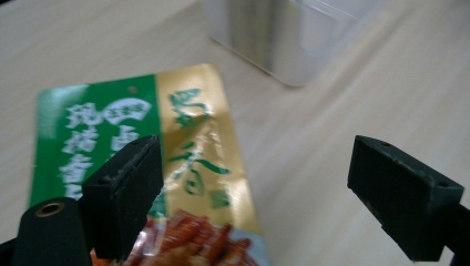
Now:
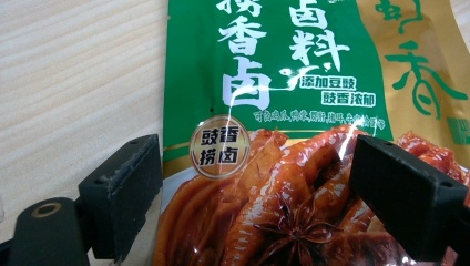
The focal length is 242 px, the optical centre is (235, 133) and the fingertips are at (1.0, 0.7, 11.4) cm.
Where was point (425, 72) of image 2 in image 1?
[195, 163]
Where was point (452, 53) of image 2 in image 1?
[225, 140]
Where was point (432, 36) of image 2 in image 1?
[212, 131]
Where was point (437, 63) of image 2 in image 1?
[208, 152]
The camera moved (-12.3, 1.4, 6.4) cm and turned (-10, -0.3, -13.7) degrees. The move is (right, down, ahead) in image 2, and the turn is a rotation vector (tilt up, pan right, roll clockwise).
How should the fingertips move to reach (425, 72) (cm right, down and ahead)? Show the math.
Same point in image 1: (195, 163)
Lens distortion: small
Corrected for the turn = (195, 163) rotated by (10, 0.3, 13.7) degrees = (195, 111)
Parallax in x = 195 − 425 = -230 px
Pixels from centre = 195 − 235 = -40 px
Depth = (focal length × move right − pixels from centre × move ahead) / parallax = (242 × (-12.3) − (-40) × 6.4) / (-230) = (-2976.6 − (-256)) / (-230) = -2720.6 / (-230) = 11.8 cm
Right of the camera = (x − centre x) × depth / focal length = (425 − 235) × 11.8 / 242 = 9.3 cm
Down from the camera = (y − centre y) × depth / focal length = (72 − 133) × 11.8 / 242 = -3.0 cm
From the fingertips = (right, down, depth) − fingertips = (9.3, -3.0, 11.8) − (1.0, 0.7, 11.4) = (8.3, -3.7, 0.4) cm
Between the fingers? no
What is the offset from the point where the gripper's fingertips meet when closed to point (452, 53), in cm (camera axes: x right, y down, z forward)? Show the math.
Same point in image 1: (225, 140)
Lens distortion: small
Corrected for the turn = (225, 140) rotated by (10, 0.3, 13.7) degrees = (230, 95)
Parallax in x = 230 − 452 = -222 px
Pixels from centre = 230 − 235 = -5 px
Depth = (focal length × move right − pixels from centre × move ahead) / parallax = (242 × (-12.3) − (-5) × 6.4) / (-222) = (-2976.6 − (-32)) / (-222) = -2944.6 / (-222) = 13.3 cm
Right of the camera ≈ 12.1 cm
Down from the camera ≈ -4.4 cm
From the fingertips = (right, down, depth) − fingertips = (12.1, -4.4, 13.3) − (1.0, 0.7, 11.4) = (11.1, -5.1, 1.9) cm
Between the fingers? no
